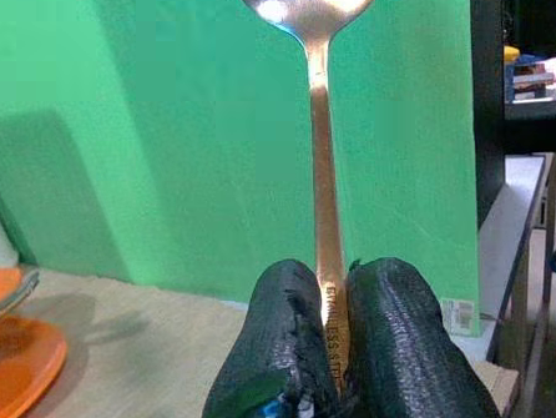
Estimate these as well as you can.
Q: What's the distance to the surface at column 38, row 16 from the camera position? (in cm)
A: Around 41.4 cm.
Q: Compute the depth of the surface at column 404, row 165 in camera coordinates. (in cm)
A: Somewhere near 29.3 cm.
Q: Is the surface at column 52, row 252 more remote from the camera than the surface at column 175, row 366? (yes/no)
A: Yes.
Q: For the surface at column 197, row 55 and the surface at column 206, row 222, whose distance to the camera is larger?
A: The surface at column 206, row 222 is farther.
